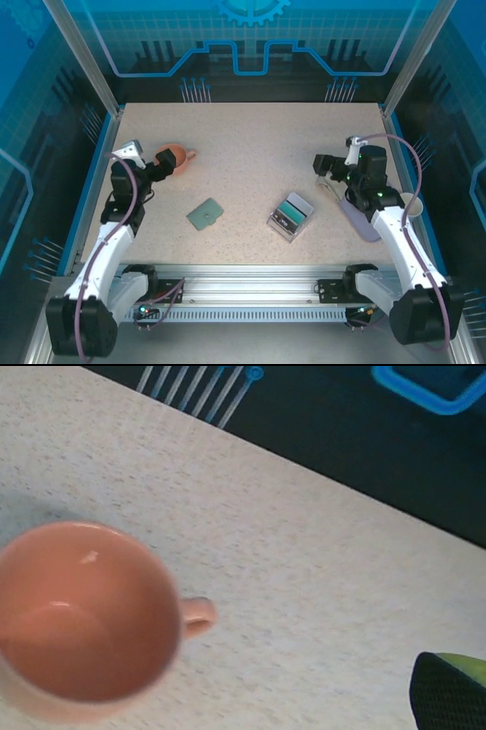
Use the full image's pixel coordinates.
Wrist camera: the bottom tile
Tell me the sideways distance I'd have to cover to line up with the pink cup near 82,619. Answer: 7.7 centimetres left
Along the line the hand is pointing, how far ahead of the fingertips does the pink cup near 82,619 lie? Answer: ~17.7 centimetres
